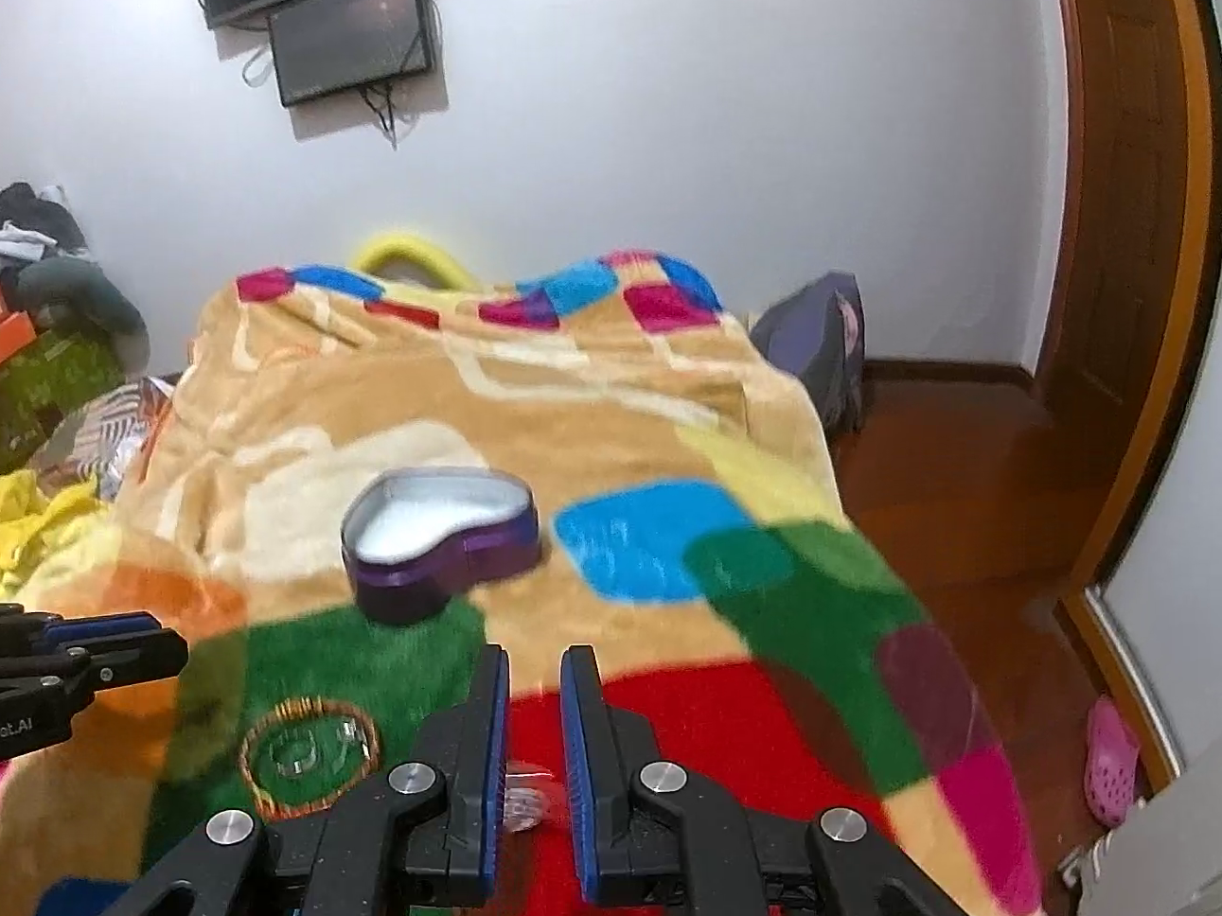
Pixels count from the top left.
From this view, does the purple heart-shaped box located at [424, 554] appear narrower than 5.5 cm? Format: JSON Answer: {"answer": false}
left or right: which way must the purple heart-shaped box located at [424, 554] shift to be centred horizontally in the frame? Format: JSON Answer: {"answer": "right"}
